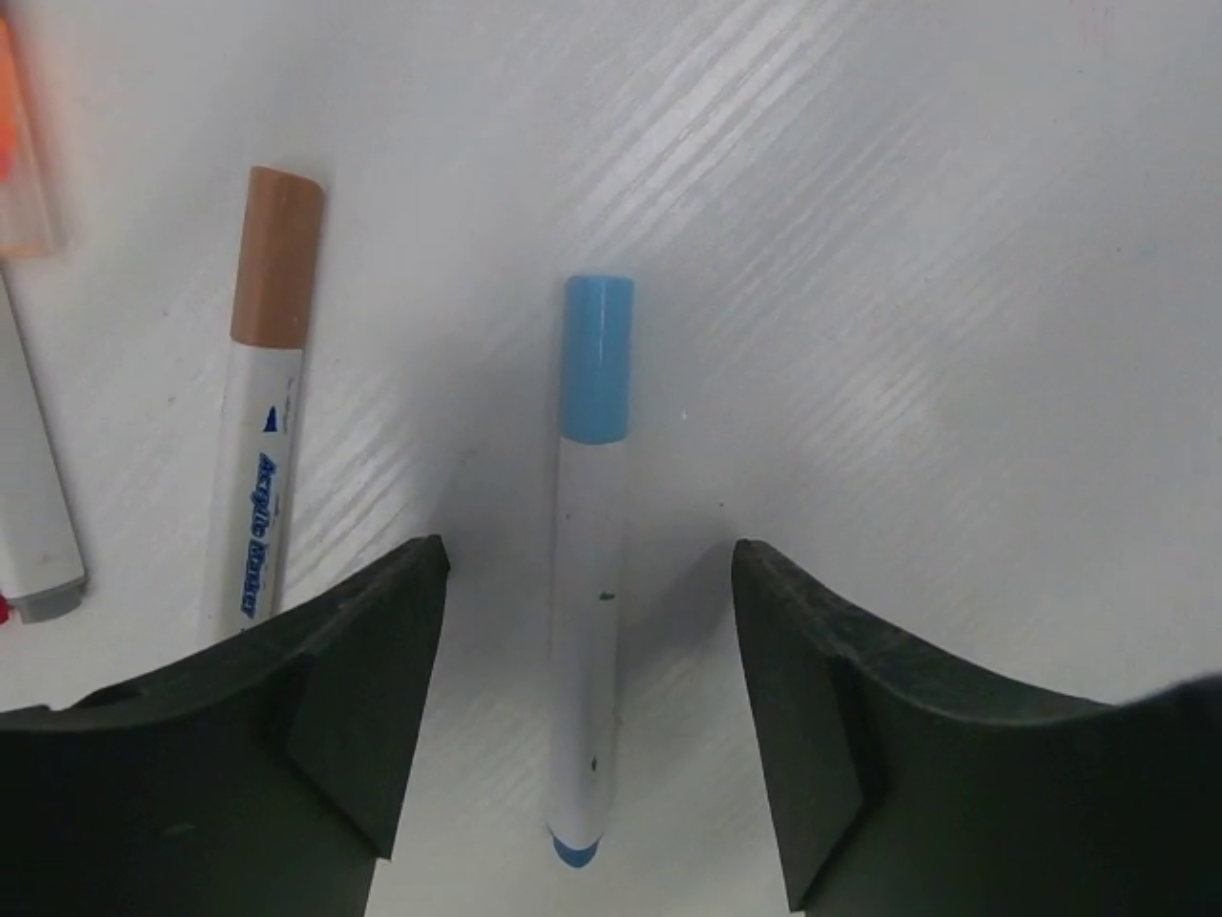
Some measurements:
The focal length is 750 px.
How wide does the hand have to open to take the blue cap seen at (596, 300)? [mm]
roughly 12 mm
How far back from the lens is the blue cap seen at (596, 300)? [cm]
roughly 13.5 cm
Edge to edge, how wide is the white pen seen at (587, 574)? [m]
roughly 0.013 m
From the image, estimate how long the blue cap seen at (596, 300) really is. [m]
roughly 0.031 m
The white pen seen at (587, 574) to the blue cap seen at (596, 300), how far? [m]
roughly 0.054 m
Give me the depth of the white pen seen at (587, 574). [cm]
roughly 15.0 cm
